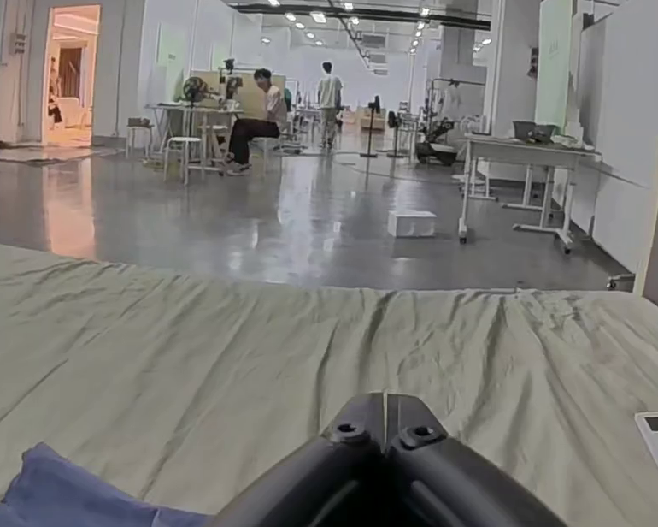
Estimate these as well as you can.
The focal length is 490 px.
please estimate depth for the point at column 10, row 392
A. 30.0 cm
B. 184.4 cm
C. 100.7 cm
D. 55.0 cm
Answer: D. 55.0 cm
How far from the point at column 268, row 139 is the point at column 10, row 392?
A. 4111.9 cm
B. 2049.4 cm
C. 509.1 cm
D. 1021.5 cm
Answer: C. 509.1 cm
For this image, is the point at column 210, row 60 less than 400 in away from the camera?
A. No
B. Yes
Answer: B. Yes
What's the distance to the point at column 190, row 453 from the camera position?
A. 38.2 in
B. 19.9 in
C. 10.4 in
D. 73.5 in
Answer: B. 19.9 in
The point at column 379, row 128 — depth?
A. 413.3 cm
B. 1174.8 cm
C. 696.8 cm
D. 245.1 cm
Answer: C. 696.8 cm
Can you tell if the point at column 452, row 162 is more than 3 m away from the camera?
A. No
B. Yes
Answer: B. Yes
